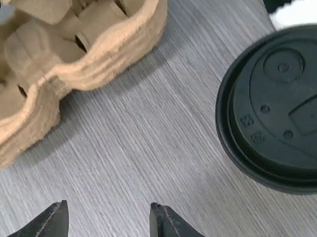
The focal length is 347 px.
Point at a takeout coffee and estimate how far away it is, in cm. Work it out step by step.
Position in the image: (313, 107)
Edges: (306, 26), (306, 193)
Span in pixels = 193 - 26 = 167 px
Actual span ≈ 8.2 cm
Depth = focal length * actual span / span in pixels = 347 * 8.2 / 167 = 17.0 cm
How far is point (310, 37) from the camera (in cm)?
16.7
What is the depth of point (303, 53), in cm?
16.8
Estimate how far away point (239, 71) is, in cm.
18.4
